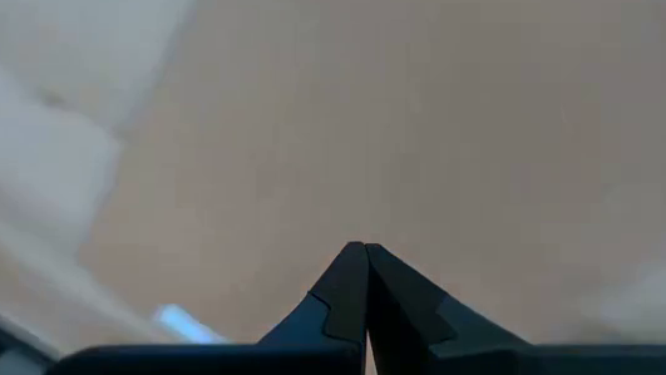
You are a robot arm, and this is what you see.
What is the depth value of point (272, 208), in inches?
5.7in
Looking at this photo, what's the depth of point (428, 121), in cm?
12.3cm
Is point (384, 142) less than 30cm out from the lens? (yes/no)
yes
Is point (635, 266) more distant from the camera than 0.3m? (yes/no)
no
